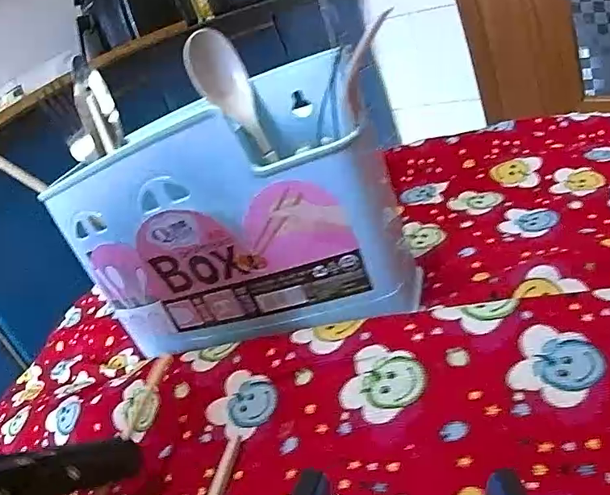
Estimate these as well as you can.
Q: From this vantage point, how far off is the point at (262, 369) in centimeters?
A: Estimated at 24.7 cm.
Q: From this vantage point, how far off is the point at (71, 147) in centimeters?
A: Estimated at 30.5 cm.
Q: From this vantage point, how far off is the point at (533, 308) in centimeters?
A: Estimated at 19.9 cm.
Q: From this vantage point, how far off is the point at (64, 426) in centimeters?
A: Estimated at 28.5 cm.
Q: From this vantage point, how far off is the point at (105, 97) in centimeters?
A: Estimated at 29.8 cm.
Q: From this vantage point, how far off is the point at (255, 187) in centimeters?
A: Estimated at 22.8 cm.
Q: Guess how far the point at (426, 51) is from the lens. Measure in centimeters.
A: Maybe 136.1 cm.
